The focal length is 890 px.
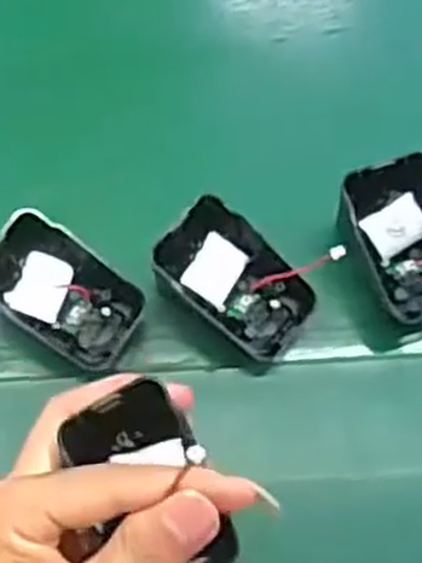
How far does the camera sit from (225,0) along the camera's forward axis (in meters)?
0.758

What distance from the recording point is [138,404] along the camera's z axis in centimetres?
31.1

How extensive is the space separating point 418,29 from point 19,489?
58.9cm

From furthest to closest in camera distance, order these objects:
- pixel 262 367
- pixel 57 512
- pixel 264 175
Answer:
pixel 264 175, pixel 262 367, pixel 57 512

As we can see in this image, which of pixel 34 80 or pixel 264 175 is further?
pixel 264 175

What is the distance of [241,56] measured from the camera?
2.564 feet

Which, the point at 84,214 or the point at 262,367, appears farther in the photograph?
the point at 84,214

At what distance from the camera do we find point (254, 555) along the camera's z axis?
1.401 feet

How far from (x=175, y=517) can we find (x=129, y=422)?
0.157 ft

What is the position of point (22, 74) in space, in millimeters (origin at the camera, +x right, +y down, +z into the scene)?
(-159, -175, 732)

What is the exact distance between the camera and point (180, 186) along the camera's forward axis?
806 millimetres

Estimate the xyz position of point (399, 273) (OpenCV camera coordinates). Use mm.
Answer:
(81, -4, 400)

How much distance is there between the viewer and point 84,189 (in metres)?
0.778

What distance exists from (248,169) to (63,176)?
0.169m

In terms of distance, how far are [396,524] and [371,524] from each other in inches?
0.43

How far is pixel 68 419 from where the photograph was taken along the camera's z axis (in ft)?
1.030

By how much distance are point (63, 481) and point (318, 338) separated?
0.596 ft

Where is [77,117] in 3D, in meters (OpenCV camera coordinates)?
(-0.116, -0.143, 0.761)

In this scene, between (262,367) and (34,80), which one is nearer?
(262,367)

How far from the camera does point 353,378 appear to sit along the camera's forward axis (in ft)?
1.253

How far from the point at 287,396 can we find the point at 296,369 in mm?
13

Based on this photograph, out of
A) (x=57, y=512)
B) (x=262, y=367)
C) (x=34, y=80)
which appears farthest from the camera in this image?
(x=34, y=80)

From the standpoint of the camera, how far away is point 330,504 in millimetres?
429
